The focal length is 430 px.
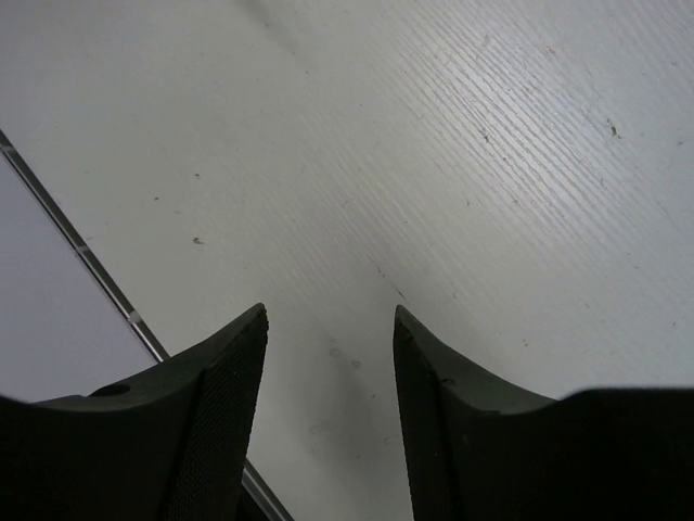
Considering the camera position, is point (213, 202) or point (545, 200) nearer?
point (545, 200)

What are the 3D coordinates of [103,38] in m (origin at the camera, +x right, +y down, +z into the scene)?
(-0.162, -0.152, 0.279)

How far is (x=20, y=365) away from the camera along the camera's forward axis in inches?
13.01

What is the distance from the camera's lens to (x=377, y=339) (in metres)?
0.26

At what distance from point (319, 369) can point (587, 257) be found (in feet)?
0.54

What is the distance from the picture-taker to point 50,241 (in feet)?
1.01

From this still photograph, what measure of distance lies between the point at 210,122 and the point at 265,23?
67 millimetres

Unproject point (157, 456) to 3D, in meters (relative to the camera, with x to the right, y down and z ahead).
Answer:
(-0.028, 0.028, 0.063)

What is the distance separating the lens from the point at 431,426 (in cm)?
8.1

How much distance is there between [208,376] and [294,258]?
0.18 metres

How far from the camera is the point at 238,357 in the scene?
10.7cm

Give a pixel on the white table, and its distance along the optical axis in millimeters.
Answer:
(488,163), 228 millimeters

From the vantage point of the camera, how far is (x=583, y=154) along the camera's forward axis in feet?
0.71

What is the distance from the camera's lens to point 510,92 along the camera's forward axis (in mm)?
221

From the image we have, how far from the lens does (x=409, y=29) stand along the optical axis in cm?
23.0

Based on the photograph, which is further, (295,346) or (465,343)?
(295,346)

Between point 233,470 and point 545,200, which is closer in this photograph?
point 233,470

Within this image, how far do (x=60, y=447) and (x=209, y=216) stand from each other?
240 mm
